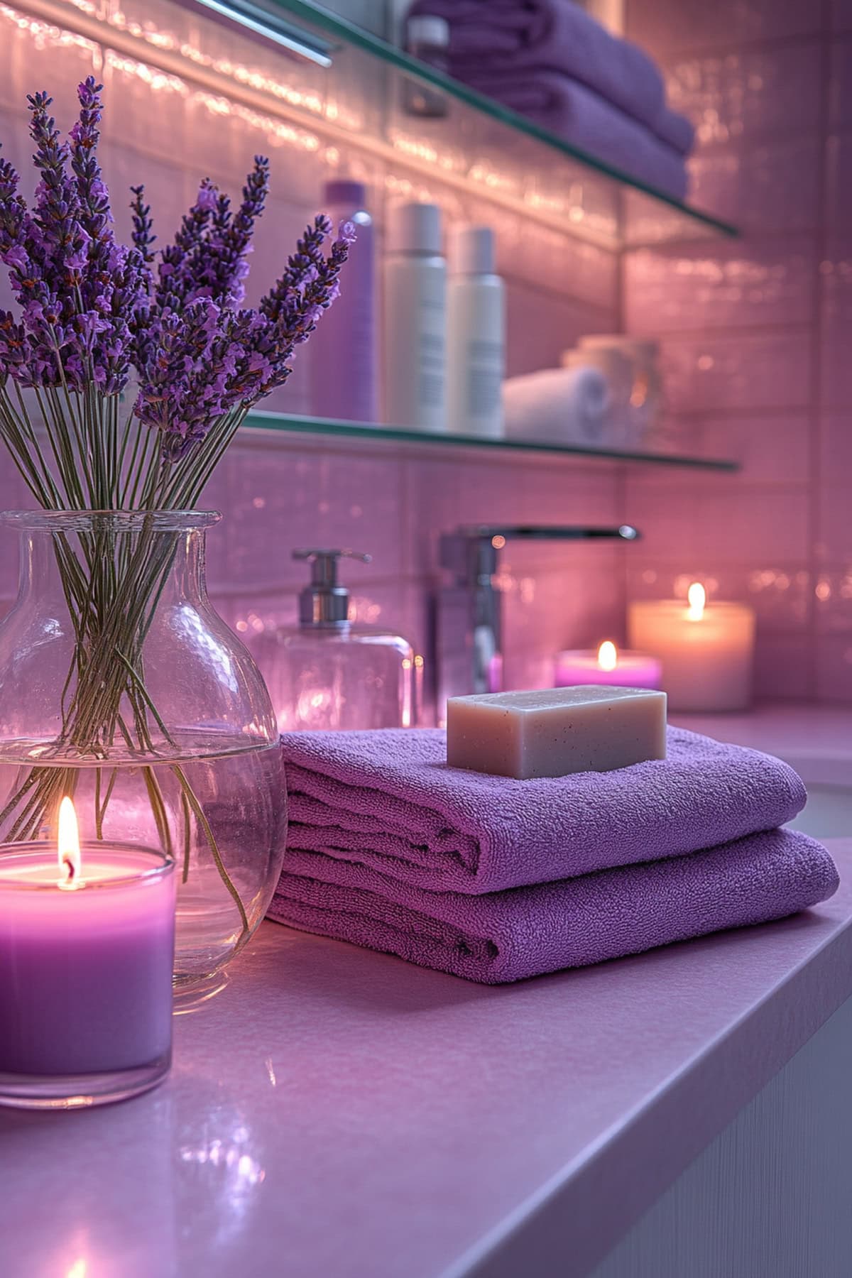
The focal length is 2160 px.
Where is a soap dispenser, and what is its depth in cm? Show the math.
Pixel: (335, 661)
Edges: (292, 552), (366, 728)
Size in pixels = √((366 - 292)² + (728 - 552)²) = 191 px
Physical size ≈ 12.5 cm
Depth = focal length × physical size / size in pixels = 2160 × 12.5 / 191 = 141.4 cm
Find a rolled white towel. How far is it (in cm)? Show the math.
Pixel: (557, 405)
Edges: (503, 407), (608, 404)
Size in pixels = √((608 - 503)² + (407 - 404)²) = 105 px
Physical size ≈ 8.3 cm
Depth = focal length × physical size / size in pixels = 2160 × 8.3 / 105 = 170.7 cm
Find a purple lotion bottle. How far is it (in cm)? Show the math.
Pixel: (349, 319)
Edges: (343, 417), (354, 182)
Size in pixels = √((354 - 343)² + (417 - 182)²) = 235 px
Physical size ≈ 15.8 cm
Depth = focal length × physical size / size in pixels = 2160 × 15.8 / 235 = 145.2 cm
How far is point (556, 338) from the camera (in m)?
1.878
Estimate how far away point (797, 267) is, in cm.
192.3
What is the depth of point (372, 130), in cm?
157.4
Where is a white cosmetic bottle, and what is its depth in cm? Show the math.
Pixel: (414, 319)
Edges: (414, 204), (419, 428)
Size in pixels = √((419 - 414)² + (428 - 204)²) = 224 px
Physical size ≈ 15.8 cm
Depth = focal length × physical size / size in pixels = 2160 × 15.8 / 224 = 152.4 cm
